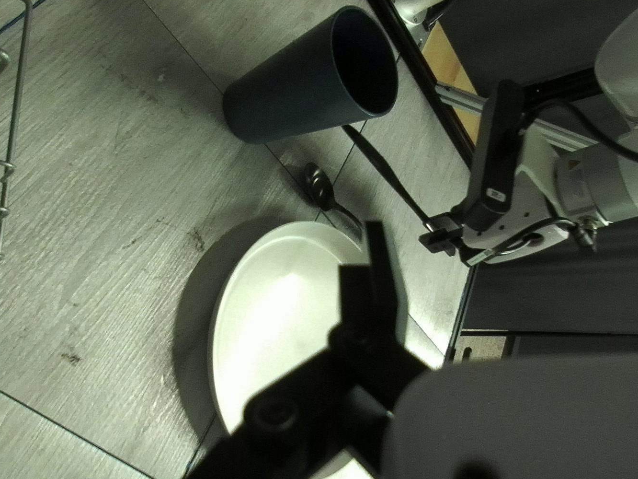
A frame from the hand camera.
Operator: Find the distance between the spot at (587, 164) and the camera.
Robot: about 0.493 m
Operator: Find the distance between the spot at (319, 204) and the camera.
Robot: about 0.564 m
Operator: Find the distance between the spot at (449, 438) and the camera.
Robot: about 0.070 m
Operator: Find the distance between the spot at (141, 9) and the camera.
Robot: about 0.449 m
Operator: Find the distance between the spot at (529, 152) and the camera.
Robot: about 0.491 m
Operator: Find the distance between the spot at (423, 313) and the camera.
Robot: about 0.707 m
